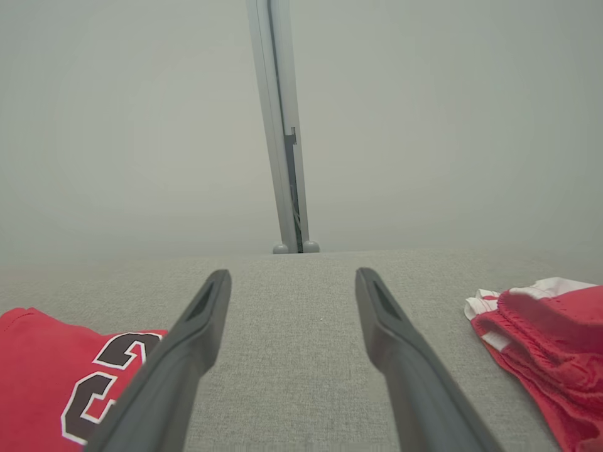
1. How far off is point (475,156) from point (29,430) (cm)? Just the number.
74.6
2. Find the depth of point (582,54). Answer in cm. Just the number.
55.1
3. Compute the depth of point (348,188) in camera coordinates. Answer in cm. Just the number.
68.9
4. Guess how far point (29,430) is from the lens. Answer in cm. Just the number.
17.9
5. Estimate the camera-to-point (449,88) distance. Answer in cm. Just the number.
59.6
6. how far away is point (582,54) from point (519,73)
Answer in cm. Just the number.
10.5
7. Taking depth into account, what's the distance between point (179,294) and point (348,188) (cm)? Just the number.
44.4
